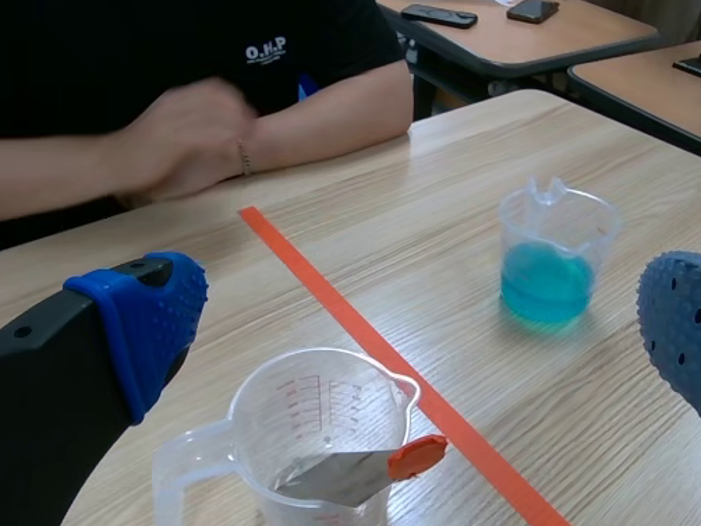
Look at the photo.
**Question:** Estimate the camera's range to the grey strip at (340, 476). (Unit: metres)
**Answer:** 0.250 metres

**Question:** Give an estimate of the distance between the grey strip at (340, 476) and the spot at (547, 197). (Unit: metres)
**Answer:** 0.322 metres

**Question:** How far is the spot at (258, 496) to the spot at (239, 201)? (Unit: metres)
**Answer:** 0.392 metres

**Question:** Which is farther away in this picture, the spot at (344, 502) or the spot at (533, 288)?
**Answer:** The spot at (533, 288)

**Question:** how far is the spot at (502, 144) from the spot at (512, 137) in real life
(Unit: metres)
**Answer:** 0.027 metres

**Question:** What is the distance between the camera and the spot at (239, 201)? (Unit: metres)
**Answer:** 0.599 metres

